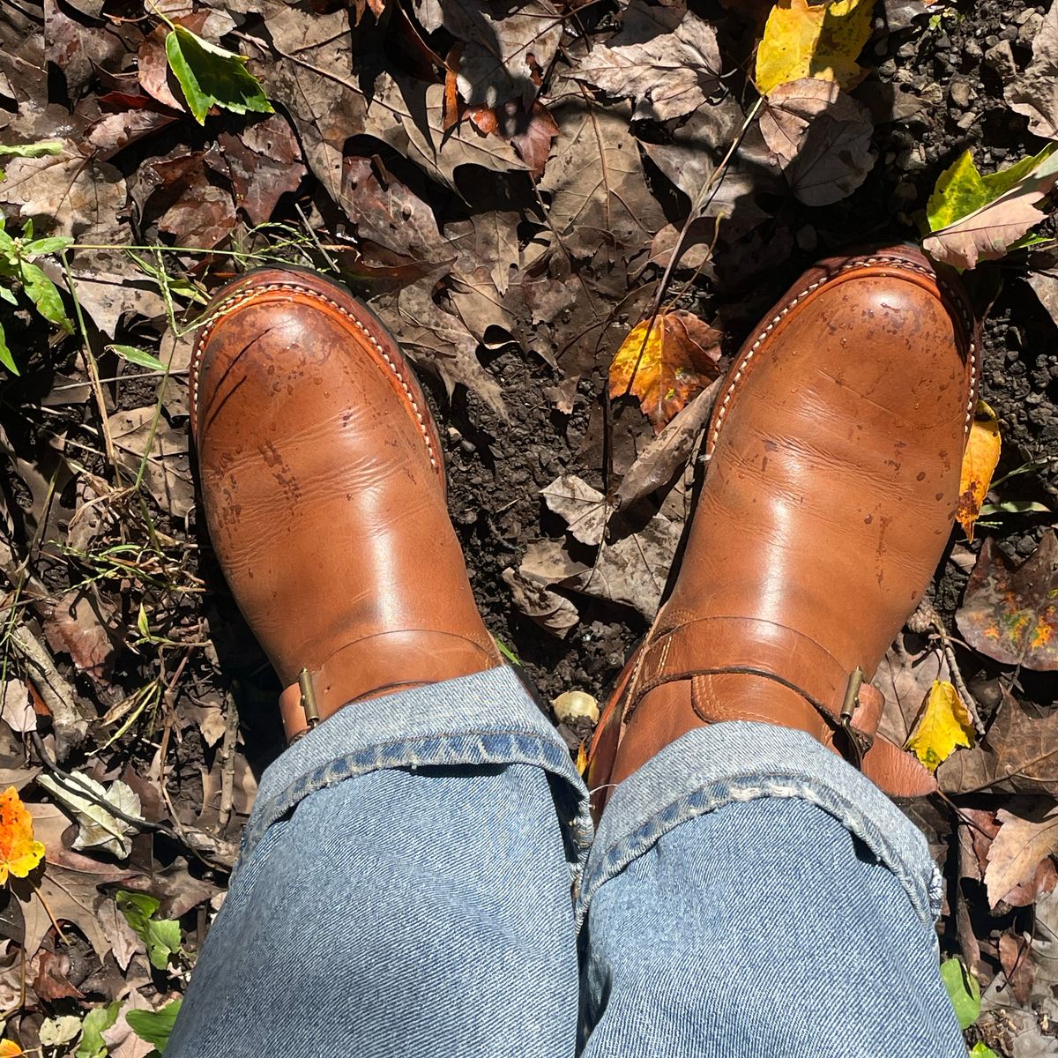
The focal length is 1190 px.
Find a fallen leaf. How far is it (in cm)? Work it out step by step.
Position in the image: (598, 183)
Edges: (578, 100), (618, 253)
Span in pixels = √((618 − 578)² + (253 − 100)²) = 158 px
Physical span ≈ 6.8 cm
Distance = focal length × physical span ÷ span in pixels = 1190 × 6.8 ÷ 158 = 51.2 cm
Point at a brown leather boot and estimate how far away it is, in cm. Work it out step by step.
Position in the image: (814, 518)
Edges: (619, 781), (915, 252)
Span in pixels = √((915 − 619)² + (781 − 252)²) = 606 px
Physical span ≈ 26.1 cm
Distance = focal length × physical span ÷ span in pixels = 1190 × 26.1 ÷ 606 = 51.3 cm
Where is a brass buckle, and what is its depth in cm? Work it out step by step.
Position in the image: (847, 713)
Edges: (853, 668), (858, 766)
Span in pixels = √((858 − 853)² + (766 − 668)²) = 98 px
Physical span ≈ 4.0 cm
Distance = focal length × physical span ÷ span in pixels = 1190 × 4.0 ÷ 98 = 48.6 cm
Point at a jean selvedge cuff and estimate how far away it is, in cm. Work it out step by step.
Position in the image: (755, 778)
Edges: (614, 790), (920, 831)
Span in pixels = √((920 − 614)² + (831 − 790)²) = 309 px
Physical span ≈ 11.1 cm
Distance = focal length × physical span ÷ span in pixels = 1190 × 11.1 ÷ 309 = 42.7 cm
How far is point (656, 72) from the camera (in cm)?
50.4
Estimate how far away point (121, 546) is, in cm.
54.2
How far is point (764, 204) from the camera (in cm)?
51.6
